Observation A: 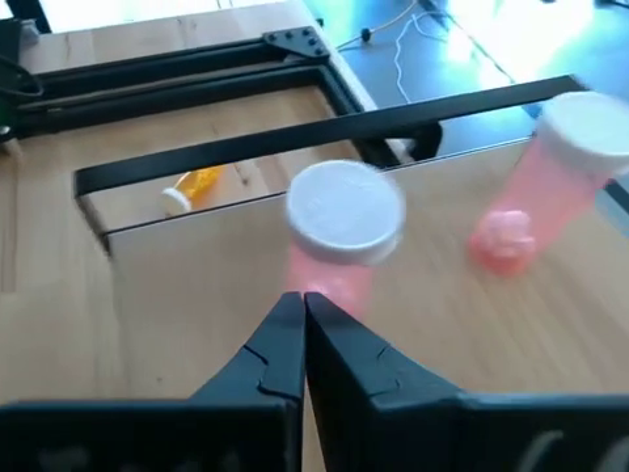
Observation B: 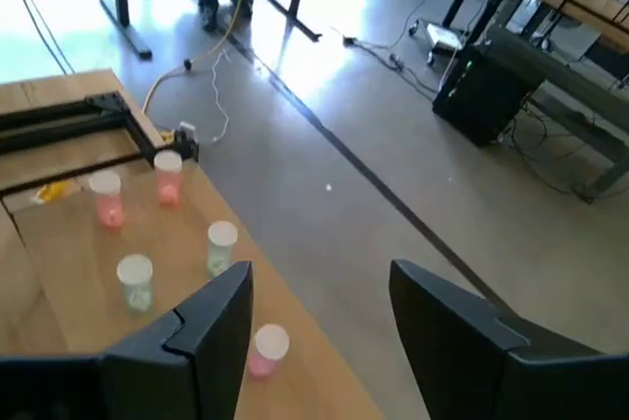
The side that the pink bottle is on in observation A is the right.
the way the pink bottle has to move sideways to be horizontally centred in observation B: right.
